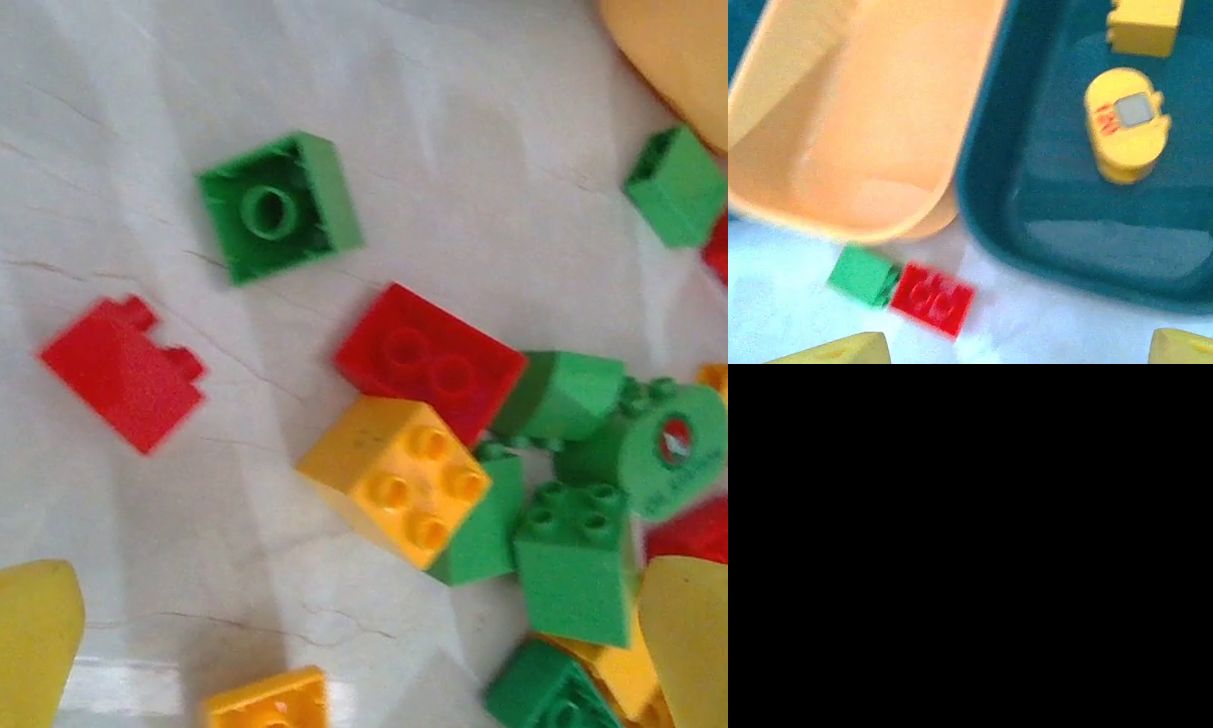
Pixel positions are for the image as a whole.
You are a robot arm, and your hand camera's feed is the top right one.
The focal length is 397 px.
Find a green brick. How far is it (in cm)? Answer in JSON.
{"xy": [861, 274], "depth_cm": 25.8}
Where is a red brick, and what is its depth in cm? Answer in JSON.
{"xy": [931, 301], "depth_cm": 23.7}
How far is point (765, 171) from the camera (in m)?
0.27
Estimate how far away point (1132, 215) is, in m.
0.25
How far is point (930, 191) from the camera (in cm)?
27.6
